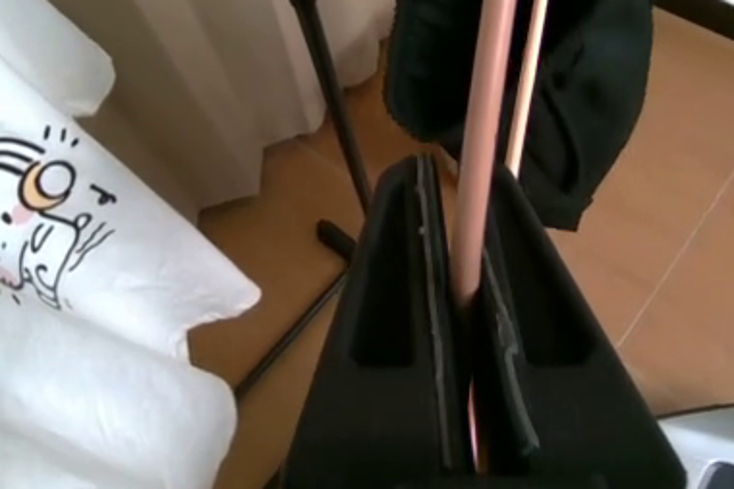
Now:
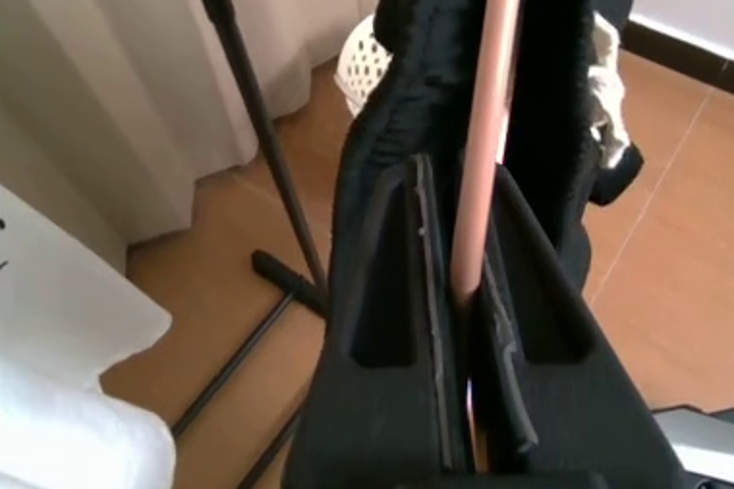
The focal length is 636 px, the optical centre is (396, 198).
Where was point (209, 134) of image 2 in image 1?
[282, 104]
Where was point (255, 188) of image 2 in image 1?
[320, 157]
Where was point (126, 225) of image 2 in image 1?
[198, 189]
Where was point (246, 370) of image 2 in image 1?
[310, 335]
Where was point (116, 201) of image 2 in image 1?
[194, 168]
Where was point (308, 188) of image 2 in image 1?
[373, 158]
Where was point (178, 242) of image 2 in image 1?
[246, 208]
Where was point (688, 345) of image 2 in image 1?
out of view
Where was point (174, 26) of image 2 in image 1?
out of view
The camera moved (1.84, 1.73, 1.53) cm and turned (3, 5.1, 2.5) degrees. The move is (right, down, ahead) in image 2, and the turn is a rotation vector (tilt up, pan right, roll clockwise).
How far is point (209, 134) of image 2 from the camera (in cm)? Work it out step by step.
In image 1: (282, 104)
Lens distortion: small
Corrected for the turn = (282, 104) rotated by (-3, -5.1, -2.5) degrees = (220, 143)
Parallax in x = 220 − 209 = 11 px
Pixels from centre = 220 − 396 = -176 px
Depth = (focal length × move right − pixels from centre × move ahead) / parallax = (636 × 1.84 − (-176) × 1.53) / 11 = (1170.24 − (-269.28)) / 11 = 1439.52 / 11 = 130.9 cm
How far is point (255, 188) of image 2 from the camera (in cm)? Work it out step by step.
In image 1: (320, 157)
Lens distortion: small
Corrected for the turn = (320, 157) rotated by (-3, -5.1, -2.5) degrees = (261, 195)
Parallax in y = 195 − 188 = 7 px, too small to triangulate
Depth ≈ 141.3 cm
